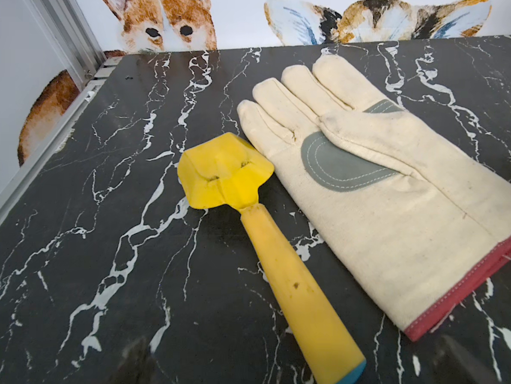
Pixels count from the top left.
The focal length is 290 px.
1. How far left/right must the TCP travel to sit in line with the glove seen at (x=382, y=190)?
right 6.4 centimeters
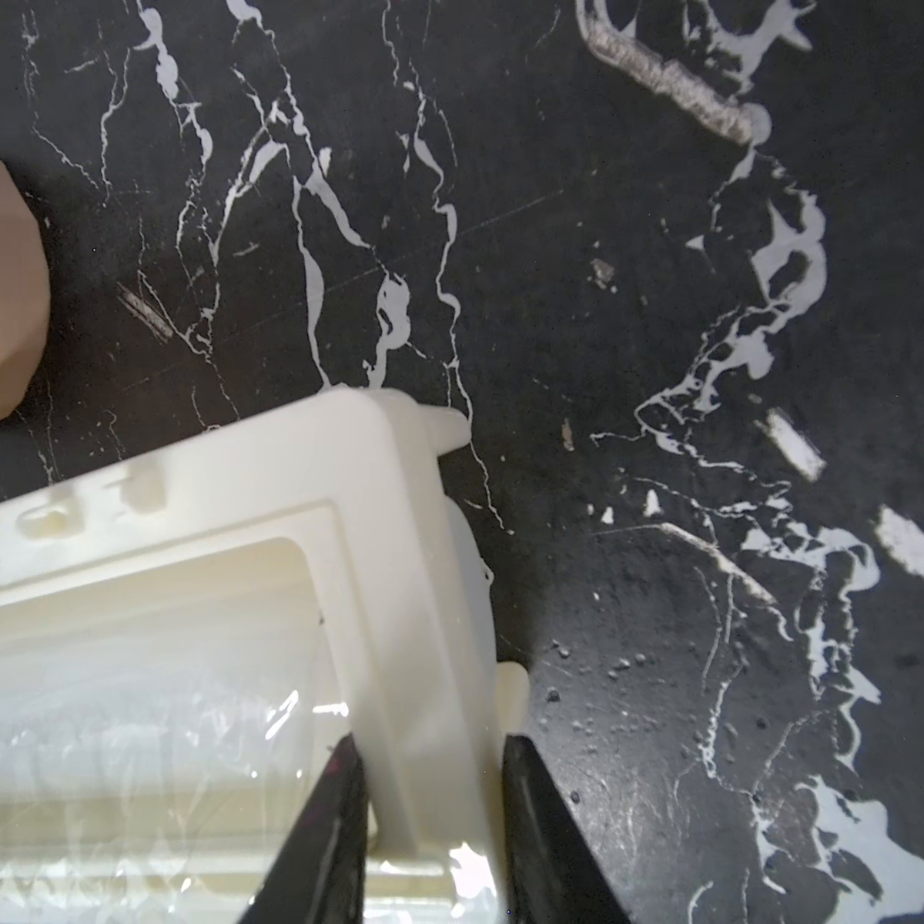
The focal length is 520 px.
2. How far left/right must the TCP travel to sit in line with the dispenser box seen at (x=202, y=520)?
left 3.9 centimeters
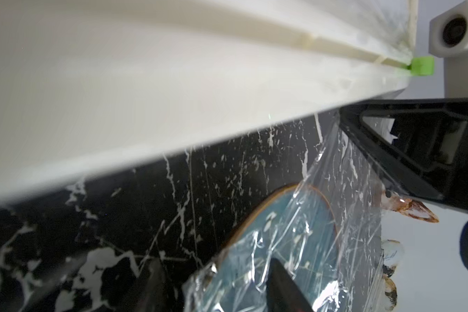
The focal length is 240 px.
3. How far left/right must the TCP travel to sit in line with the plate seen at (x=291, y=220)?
right 6.6 centimeters
